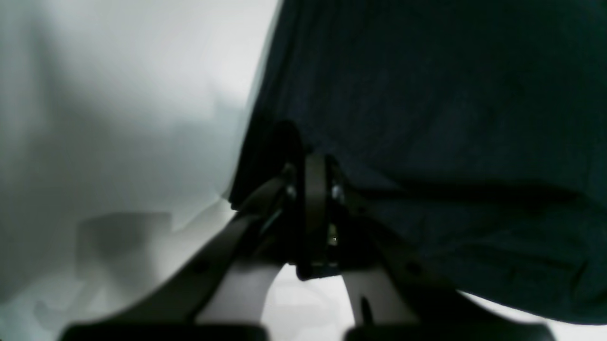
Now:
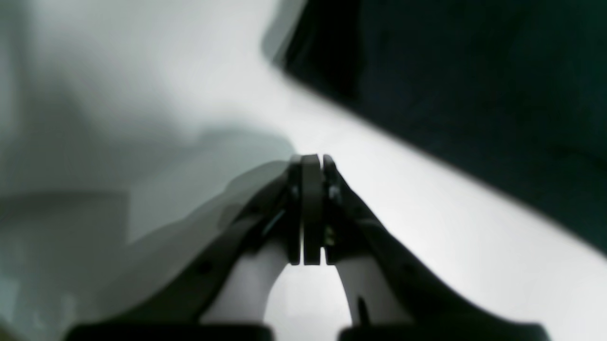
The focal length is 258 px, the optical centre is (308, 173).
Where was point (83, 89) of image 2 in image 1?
[87, 202]
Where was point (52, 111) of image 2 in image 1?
[69, 220]
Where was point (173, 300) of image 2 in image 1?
on the gripper
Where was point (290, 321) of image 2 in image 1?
out of view
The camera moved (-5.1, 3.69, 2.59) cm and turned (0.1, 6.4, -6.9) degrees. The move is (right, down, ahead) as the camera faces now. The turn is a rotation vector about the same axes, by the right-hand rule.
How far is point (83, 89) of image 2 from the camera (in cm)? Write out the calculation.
Same point in image 1: (87, 202)
Lens distortion: small
Without the rotation = (87, 202) rotated by (-0.1, -6.4, 6.9) degrees = (29, 174)
Shift in y = 174 - 89 = 85 px
Pixels from centre = 174 - 173 = 1 px
Depth = (focal length * move down - pixels from centre * move ahead) / shift = (258 * 3.69 - 1 * 2.59) / 85 = (952.02 - 2.59) / 85 = 949.43 / 85 = 11.2 cm
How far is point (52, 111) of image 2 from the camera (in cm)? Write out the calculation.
Same point in image 1: (69, 220)
Lens distortion: small
Without the rotation = (69, 220) rotated by (-0.1, -6.4, 6.9) degrees = (4, 192)
Shift in y = 192 - 111 = 81 px
Pixels from centre = 192 - 173 = 19 px
Depth = (focal length * move down - pixels from centre * move ahead) / shift = (258 * 3.69 - 19 * 2.59) / 81 = (952.02 - 49.21) / 81 = 902.81 / 81 = 11.1 cm
